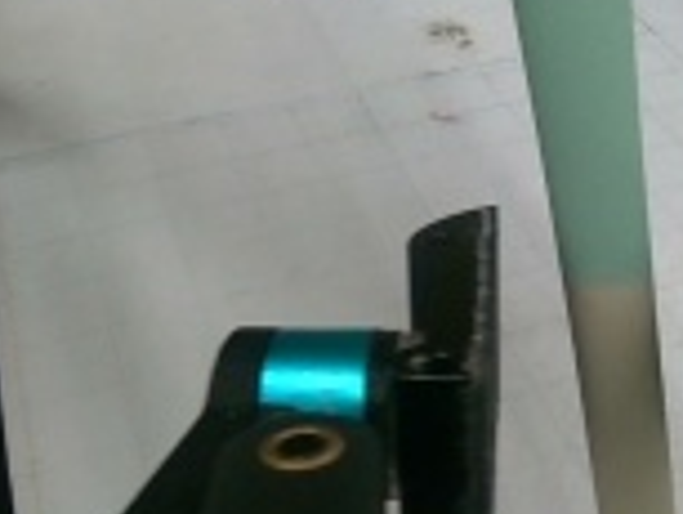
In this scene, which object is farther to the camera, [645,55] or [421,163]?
[645,55]

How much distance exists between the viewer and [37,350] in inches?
10.32

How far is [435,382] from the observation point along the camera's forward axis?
7.5cm

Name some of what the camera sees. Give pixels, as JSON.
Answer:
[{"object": "spoon", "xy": [569, 55]}]

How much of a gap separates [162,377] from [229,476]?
0.19 m

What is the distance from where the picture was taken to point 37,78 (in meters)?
0.35

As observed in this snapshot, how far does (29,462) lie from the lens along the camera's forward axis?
237 millimetres

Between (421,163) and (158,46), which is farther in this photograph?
(158,46)

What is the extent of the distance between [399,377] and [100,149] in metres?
0.26

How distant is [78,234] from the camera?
0.29 m

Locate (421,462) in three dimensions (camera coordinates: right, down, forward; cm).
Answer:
(0.6, 1.6, 7.6)

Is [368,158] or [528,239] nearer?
[528,239]

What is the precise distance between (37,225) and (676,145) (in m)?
0.20

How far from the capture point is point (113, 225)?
29.6cm

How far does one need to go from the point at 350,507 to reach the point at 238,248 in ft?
0.74

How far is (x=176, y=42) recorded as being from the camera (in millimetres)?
370

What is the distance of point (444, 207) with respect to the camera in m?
0.30

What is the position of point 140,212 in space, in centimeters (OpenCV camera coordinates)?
(-5.8, -1.3, 30.0)
